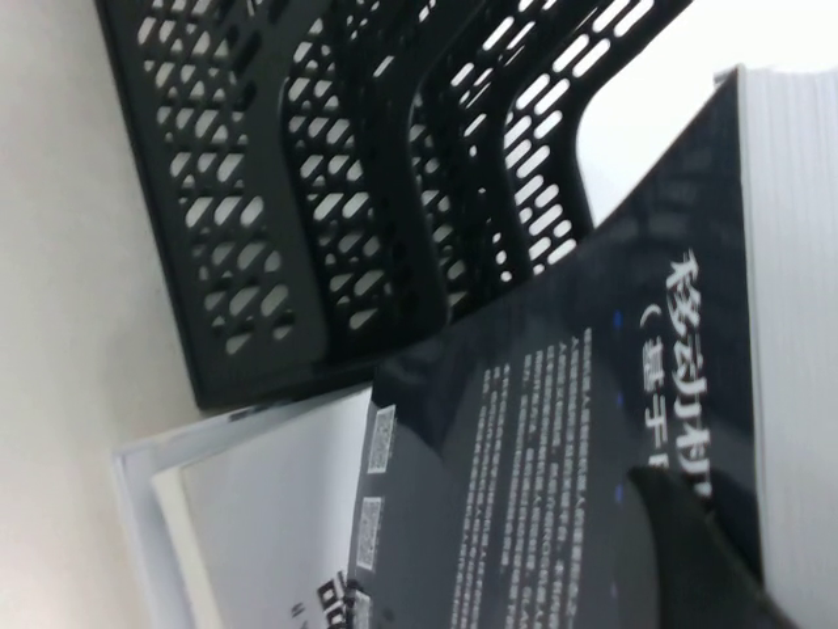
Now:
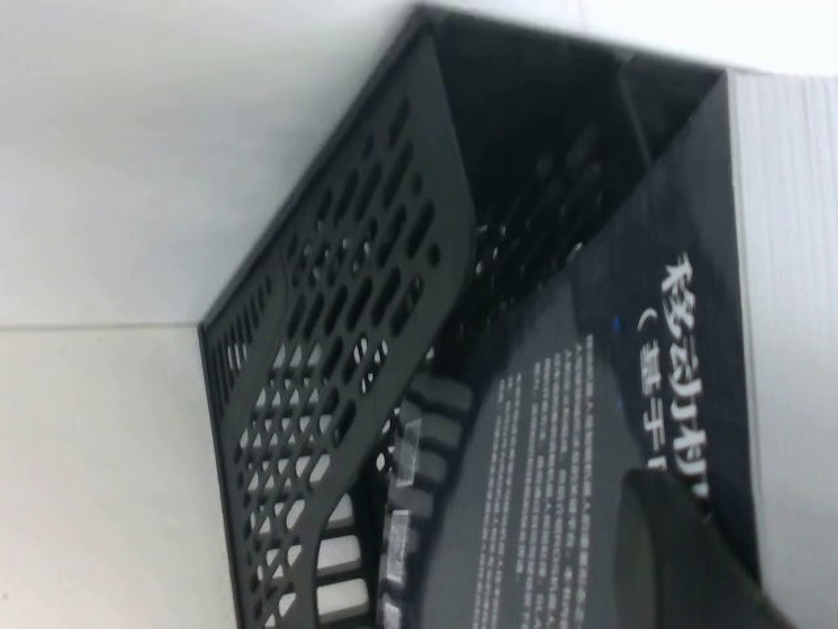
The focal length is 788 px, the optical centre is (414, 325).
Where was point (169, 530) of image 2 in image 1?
[61, 136]
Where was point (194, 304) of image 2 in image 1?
out of view
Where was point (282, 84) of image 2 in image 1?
out of view
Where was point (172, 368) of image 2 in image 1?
out of view
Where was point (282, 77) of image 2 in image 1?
out of view
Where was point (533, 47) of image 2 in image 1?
out of view
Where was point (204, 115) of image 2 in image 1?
out of view
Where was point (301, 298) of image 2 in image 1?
out of view
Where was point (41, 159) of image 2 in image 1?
out of view
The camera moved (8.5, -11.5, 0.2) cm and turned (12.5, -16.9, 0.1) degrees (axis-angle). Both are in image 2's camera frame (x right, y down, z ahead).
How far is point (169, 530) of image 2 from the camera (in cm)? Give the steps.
In image 1: (61, 136)
Lens distortion: small
Without the rotation = (61, 136) rotated by (-12.5, 16.9, -0.1) degrees = (320, 321)
Parallax in y = 321 − 530 = -209 px
Pixels from centre = 321 − 325 = -4 px
Depth = (focal length × move down − pixels from centre × move ahead) ÷ parallax = (788 × (-11.5) − (-4) × 0.2) ÷ (-209) = (-9062 − (-0.8)) ÷ (-209) = -9061.2 ÷ (-209) = 43.4 cm
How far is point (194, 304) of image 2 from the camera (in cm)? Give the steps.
In image 1: out of view, so can't triangulate
Depth by eye ≈ 45.7 cm
